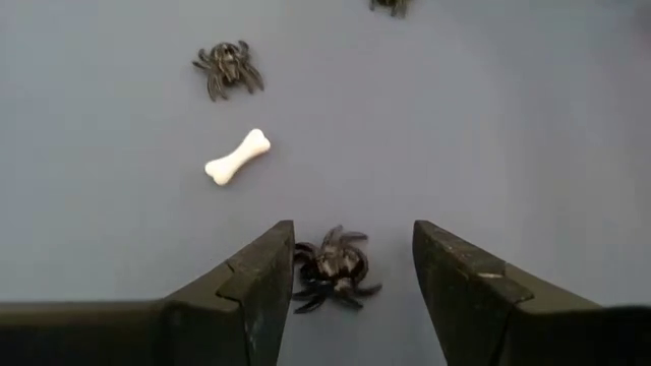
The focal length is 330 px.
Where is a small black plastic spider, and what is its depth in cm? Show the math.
Position in the image: (334, 269)
Opposite edges: (331, 228), (338, 301)
Size in pixels = √((338 − 331)² + (301 − 228)²) = 73 px
Physical size ≈ 2.4 cm
Distance = focal length × physical size ÷ size in pixels = 330 × 2.4 ÷ 73 = 10.8 cm
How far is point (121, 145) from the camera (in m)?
0.125
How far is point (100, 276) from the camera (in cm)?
10.5
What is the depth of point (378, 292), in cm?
10.9
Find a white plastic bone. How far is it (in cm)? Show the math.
Position in the image: (237, 158)
Opposite edges: (211, 177), (264, 136)
Size in pixels = √((264 − 211)² + (177 − 136)²) = 67 px
Physical size ≈ 2.5 cm
Distance = focal length × physical size ÷ size in pixels = 330 × 2.5 ÷ 67 = 12.3 cm
